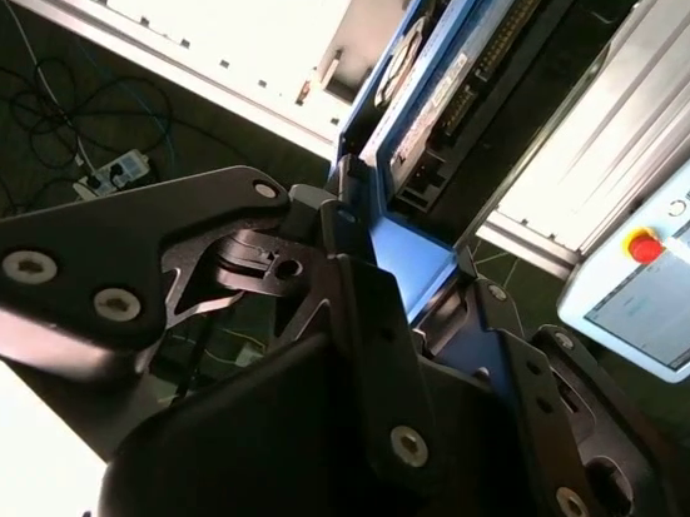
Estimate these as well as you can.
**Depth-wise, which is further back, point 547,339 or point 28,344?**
Point 547,339

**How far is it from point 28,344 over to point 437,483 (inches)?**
~2.2in

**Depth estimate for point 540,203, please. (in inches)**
~21.1in

